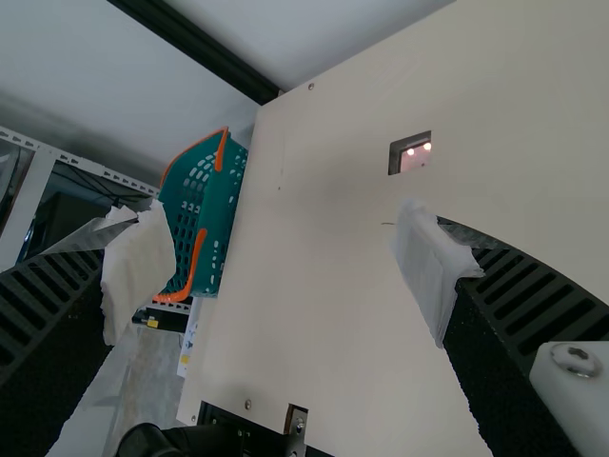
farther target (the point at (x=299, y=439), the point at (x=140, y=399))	The point at (x=140, y=399)
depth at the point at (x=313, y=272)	22 inches
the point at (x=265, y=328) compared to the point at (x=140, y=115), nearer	The point at (x=265, y=328)
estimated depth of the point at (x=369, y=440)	16 inches
